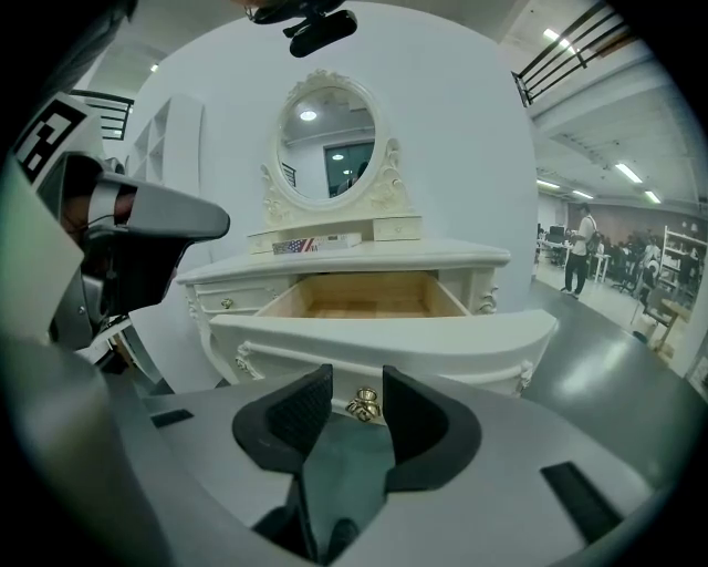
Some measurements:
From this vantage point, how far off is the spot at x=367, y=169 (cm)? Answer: 59.3 cm
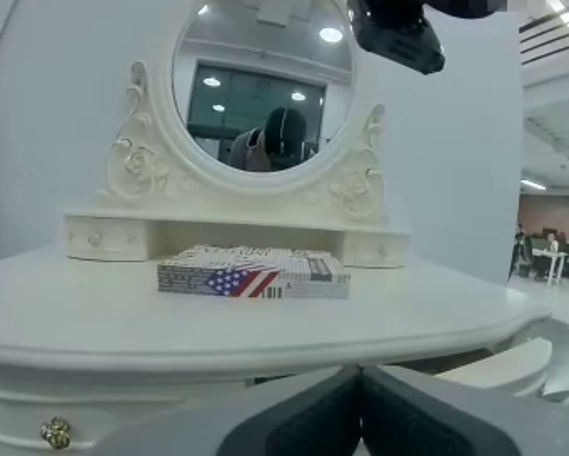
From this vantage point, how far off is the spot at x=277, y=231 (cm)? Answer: 49.7 cm
